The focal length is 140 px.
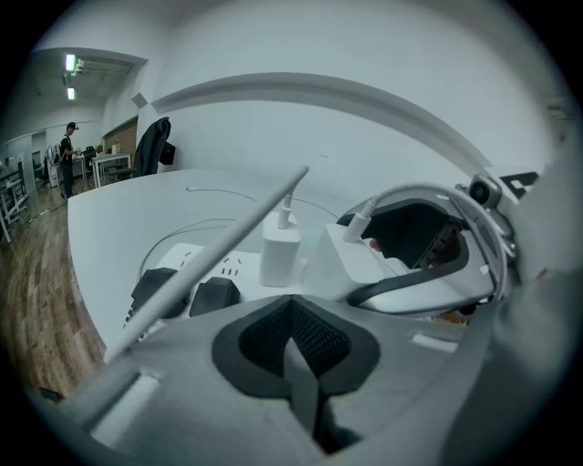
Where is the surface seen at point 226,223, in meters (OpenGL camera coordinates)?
(-0.140, 0.017, -0.280)

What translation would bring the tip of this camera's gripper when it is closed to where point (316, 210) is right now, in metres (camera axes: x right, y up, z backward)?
(0.085, 0.130, -0.386)

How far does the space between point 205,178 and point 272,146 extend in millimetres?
651

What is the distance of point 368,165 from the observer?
843 mm

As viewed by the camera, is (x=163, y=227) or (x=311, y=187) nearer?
(x=163, y=227)

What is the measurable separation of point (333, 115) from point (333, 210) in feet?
2.54

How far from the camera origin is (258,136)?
982mm

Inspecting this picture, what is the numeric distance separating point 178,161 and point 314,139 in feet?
5.45

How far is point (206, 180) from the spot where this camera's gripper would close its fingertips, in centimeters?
64.2

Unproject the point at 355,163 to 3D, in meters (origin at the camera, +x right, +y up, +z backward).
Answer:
(0.458, 0.484, -0.865)

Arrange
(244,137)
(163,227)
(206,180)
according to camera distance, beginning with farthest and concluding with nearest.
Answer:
(244,137) → (206,180) → (163,227)

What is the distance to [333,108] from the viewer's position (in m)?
0.75

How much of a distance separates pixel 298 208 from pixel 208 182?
0.41 m

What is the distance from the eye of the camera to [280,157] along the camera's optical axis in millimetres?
1006

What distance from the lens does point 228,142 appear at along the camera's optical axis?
1066 mm

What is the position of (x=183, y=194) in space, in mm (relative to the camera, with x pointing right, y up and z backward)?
(-336, 116, -358)

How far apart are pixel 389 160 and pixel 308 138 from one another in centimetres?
60.2

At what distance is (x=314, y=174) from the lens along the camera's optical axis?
982 millimetres

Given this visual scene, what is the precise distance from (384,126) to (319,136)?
0.47 metres

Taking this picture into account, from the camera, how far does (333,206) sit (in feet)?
2.05

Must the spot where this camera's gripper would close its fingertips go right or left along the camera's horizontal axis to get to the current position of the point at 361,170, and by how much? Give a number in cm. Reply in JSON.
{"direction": "right", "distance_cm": 49.1}

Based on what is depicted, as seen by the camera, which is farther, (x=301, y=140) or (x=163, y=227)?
(x=301, y=140)

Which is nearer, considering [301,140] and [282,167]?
[301,140]

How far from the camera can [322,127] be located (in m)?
0.83

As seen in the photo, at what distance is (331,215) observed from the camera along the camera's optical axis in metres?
0.49

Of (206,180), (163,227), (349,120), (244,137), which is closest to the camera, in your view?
(163,227)
